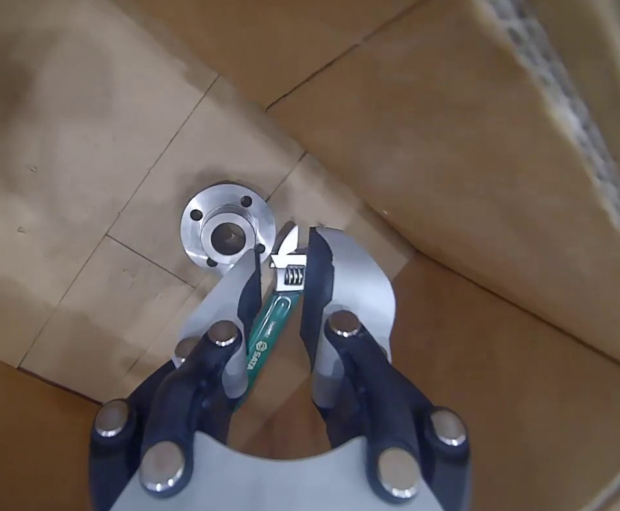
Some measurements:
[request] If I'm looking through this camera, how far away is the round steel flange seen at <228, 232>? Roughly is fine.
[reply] 18 centimeters
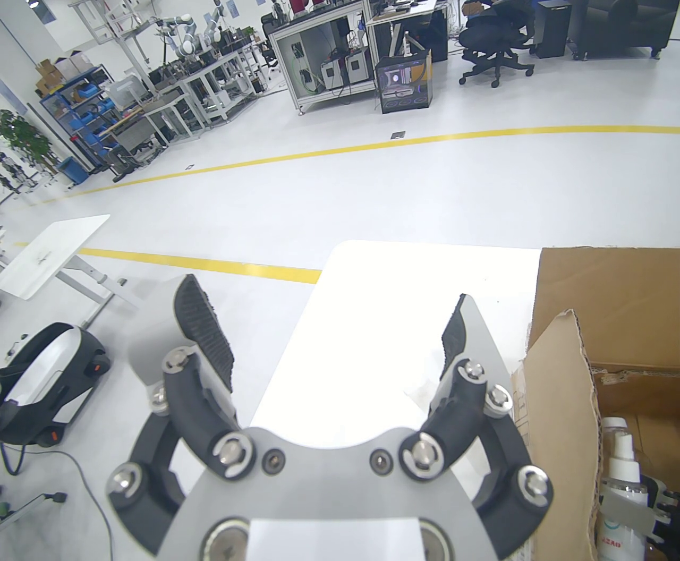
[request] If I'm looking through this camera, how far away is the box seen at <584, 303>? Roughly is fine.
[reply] 23 centimeters
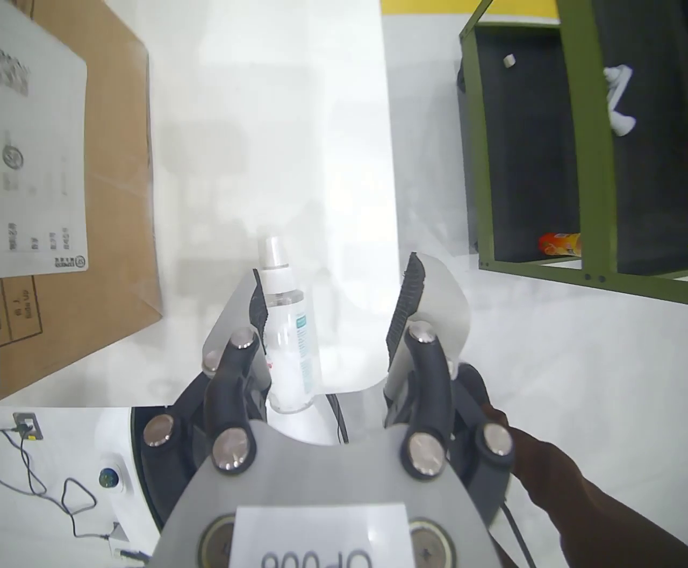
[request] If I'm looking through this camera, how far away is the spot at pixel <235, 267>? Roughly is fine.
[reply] 23 centimeters
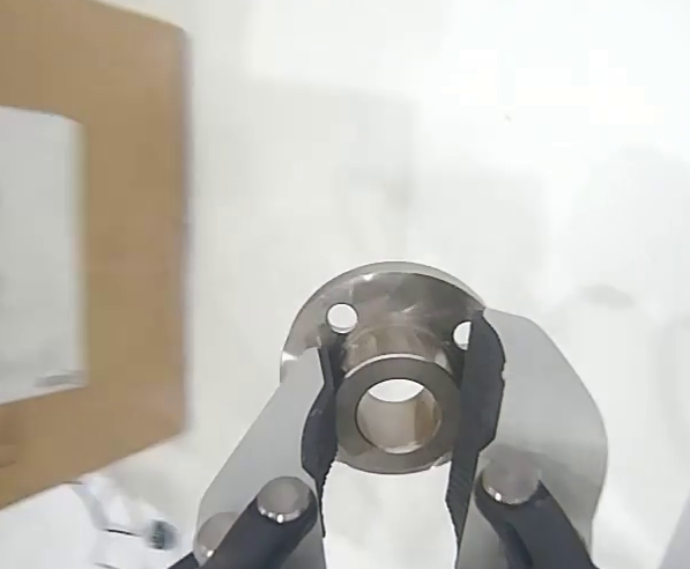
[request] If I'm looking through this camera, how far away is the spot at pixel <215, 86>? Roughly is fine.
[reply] 31 centimeters
